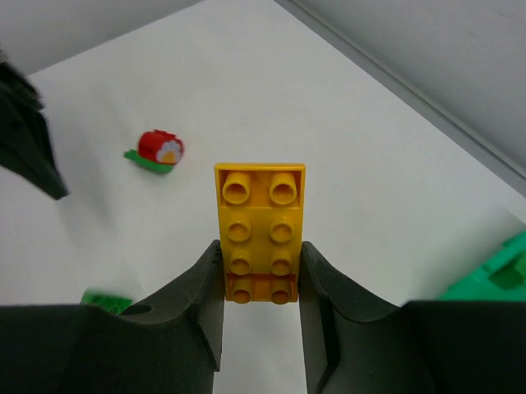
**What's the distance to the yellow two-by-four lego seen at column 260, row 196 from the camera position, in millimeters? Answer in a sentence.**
The yellow two-by-four lego seen at column 260, row 196 has a depth from the camera of 122 mm.

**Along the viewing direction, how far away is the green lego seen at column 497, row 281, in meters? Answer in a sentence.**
Measured from the camera, the green lego seen at column 497, row 281 is 0.352 m away.

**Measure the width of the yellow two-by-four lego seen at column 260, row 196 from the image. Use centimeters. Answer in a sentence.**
Edge to edge, the yellow two-by-four lego seen at column 260, row 196 spans 3.2 cm.

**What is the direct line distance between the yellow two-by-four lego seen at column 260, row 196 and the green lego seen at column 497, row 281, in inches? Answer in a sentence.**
The yellow two-by-four lego seen at column 260, row 196 and the green lego seen at column 497, row 281 are 14.1 in apart.

